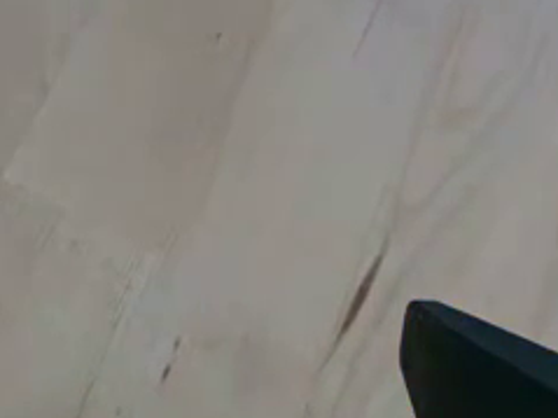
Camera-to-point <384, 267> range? 0.205 metres.
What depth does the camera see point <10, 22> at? 0.205 metres.
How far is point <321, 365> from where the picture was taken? 0.193 metres.
